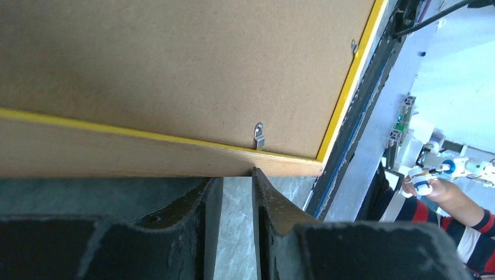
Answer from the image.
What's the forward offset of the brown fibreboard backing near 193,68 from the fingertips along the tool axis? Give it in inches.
0.7
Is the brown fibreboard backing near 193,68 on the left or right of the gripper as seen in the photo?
left
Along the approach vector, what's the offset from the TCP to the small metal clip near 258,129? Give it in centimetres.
3.0
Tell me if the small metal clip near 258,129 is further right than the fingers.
yes
